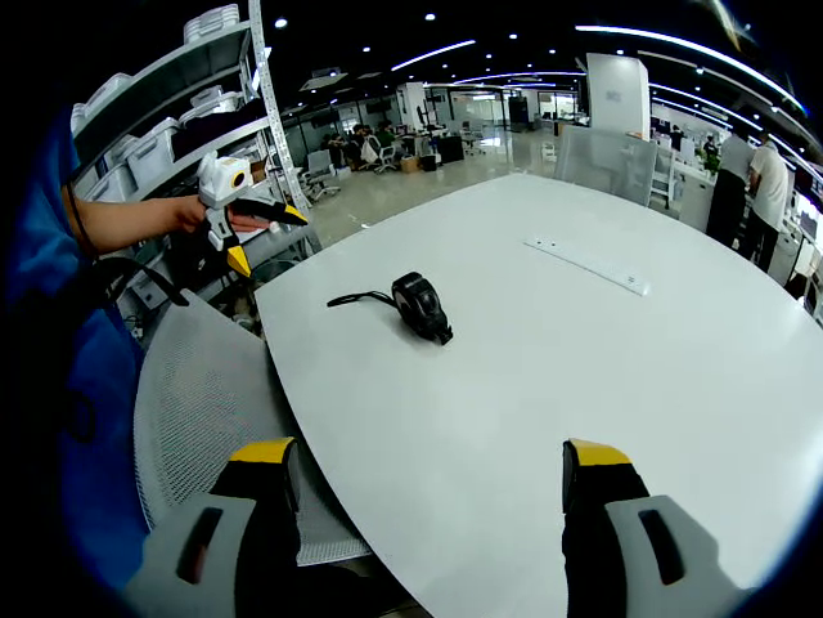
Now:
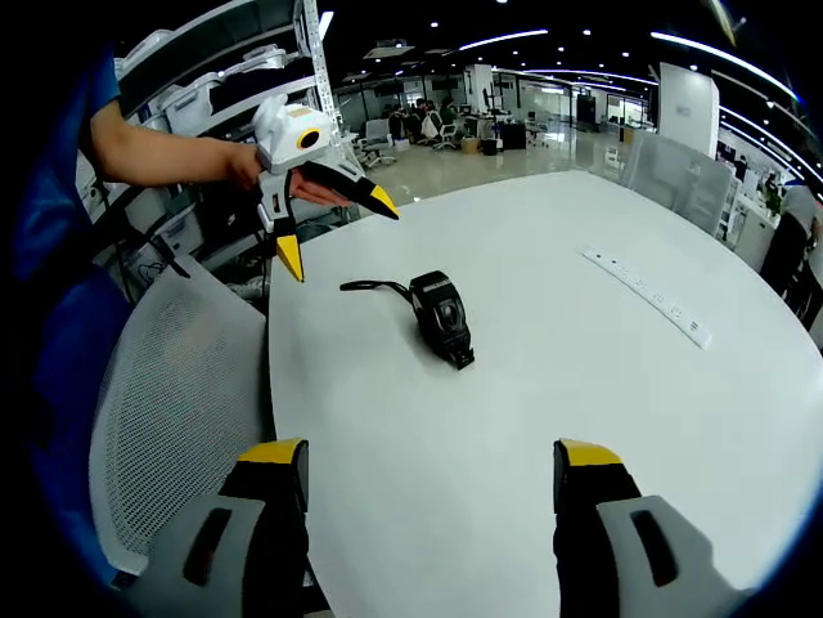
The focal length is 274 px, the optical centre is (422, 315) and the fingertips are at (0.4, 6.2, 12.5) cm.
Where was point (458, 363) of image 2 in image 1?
[441, 340]
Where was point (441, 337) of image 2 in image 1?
[425, 321]
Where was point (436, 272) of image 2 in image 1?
[412, 273]
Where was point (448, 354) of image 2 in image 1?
[432, 334]
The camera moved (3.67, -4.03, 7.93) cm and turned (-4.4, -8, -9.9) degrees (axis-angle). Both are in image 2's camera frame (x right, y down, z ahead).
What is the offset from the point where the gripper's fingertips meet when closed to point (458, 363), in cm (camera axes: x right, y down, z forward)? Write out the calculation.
Same point in image 1: (441, 340)
Lens distortion: small
Without the rotation = (441, 340) rotated by (4.4, 8, 9.9) degrees = (477, 325)
Shift in y = 325 - 363 = -38 px
Pixels from centre = 325 - 315 = 10 px
Depth = (focal length × move down - pixels from centre × move ahead) / shift = (274 × (-4.03) - 10 × 7.93) / (-38) = (-1104.22 - 79.3) / (-38) = -1183.52 / (-38) = 31.1 cm
Right of the camera = (x - centre x) × depth / focal length = (458 - 422) × 31.1 / 274 = 4.1 cm
Down from the camera = (y - centre y) × depth / focal length = (363 - 315) × 31.1 / 274 = 5.4 cm
Offset = (right, down, depth) - fingertips = (4.1, 5.4, 31.1) - (0.4, 6.2, 12.5) = (3.7, -0.8, 18.6) cm
Between the fingers? no
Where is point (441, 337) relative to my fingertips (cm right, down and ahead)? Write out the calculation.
Same point in image 1: (425, 321)
Lens distortion: small
Without the rotation = (425, 321) rotated by (4.4, 8, 9.9) degrees = (464, 304)
Shift in y = 304 - 337 = -33 px
Pixels from centre = 304 - 315 = -11 px
Depth = (focal length × move down - pixels from centre × move ahead) / shift = (274 × (-4.03) - (-11) × 7.93) / (-33) = (-1104.22 - (-87.23)) / (-33) = -1016.99 / (-33) = 30.8 cm
Right of the camera = (x - centre x) × depth / focal length = (441 - 422) × 30.8 / 274 = 2.1 cm
Down from the camera = (y - centre y) × depth / focal length = (337 - 315) × 30.8 / 274 = 2.5 cm
Offset = (right, down, depth) - fingertips = (2.1, 2.5, 30.8) - (0.4, 6.2, 12.5) = (1.7, -3.7, 18.3) cm
Between the fingers? no
